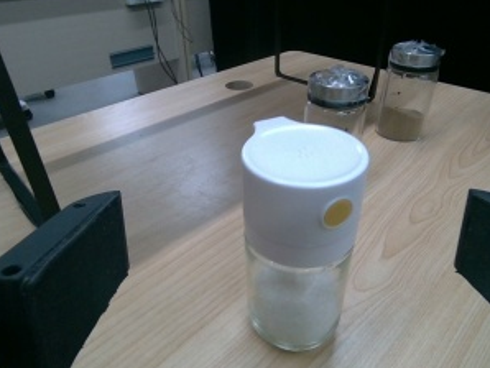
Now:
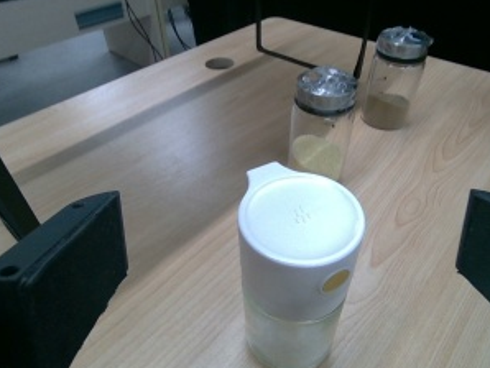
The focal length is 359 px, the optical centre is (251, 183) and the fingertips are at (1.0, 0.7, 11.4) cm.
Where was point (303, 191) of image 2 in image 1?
[307, 137]
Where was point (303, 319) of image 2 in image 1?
[303, 263]
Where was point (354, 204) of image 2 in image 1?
[357, 148]
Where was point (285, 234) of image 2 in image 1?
[286, 163]
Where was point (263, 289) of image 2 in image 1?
[264, 225]
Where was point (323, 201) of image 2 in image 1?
[326, 143]
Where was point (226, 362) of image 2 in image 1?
[226, 338]
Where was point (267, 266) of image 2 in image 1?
[265, 189]
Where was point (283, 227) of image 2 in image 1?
[285, 159]
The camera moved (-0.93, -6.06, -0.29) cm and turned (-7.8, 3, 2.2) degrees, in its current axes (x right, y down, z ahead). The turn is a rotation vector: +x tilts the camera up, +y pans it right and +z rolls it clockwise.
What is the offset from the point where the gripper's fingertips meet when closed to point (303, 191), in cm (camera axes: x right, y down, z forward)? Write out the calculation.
In image 1: (307, 137)
Lens distortion: small
Corrected for the turn = (307, 137) rotated by (7.8, -3, -2.2) degrees = (286, 85)
Shift in y = 85 - 191 = -106 px
Pixels from centre = 85 - 183 = -98 px
Depth = (focal length * move down - pixels from centre * move ahead) / shift = (359 * (-6.06) - (-98) * (-0.29)) / (-106) = (-2175.54 - 28.42) / (-106) = -2203.96 / (-106) = 20.8 cm
Right of the camera = (x - centre x) * depth / focal length = (303 - 251) * 20.8 / 359 = 3.0 cm
Down from the camera = (y - centre y) * depth / focal length = (191 - 183) * 20.8 / 359 = 0.5 cm
From the fingertips = (right, down, depth) - fingertips = (3.0, 0.5, 20.8) - (1.0, 0.7, 11.4) = (2.0, -0.2, 9.4) cm
Is that point where the fingertips would close? no
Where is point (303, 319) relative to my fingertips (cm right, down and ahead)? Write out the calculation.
In image 1: (303, 263)
Lens distortion: small
Corrected for the turn = (303, 263) rotated by (7.8, -3, -2.2) degrees = (285, 211)
Shift in y = 211 - 319 = -108 px
Pixels from centre = 211 - 183 = 28 px
Depth = (focal length * move down - pixels from centre * move ahead) / shift = (359 * (-6.06) - 28 * (-0.29)) / (-108) = (-2175.54 - (-8.12)) / (-108) = -2167.42 / (-108) = 20.1 cm
Right of the camera = (x - centre x) * depth / focal length = (303 - 251) * 20.1 / 359 = 2.9 cm
Down from the camera = (y - centre y) * depth / focal length = (319 - 183) * 20.1 / 359 = 7.6 cm
From the fingertips = (right, down, depth) - fingertips = (2.9, 7.6, 20.1) - (1.0, 0.7, 11.4) = (1.9, 6.9, 8.7) cm
Is that point where the fingertips would close? no
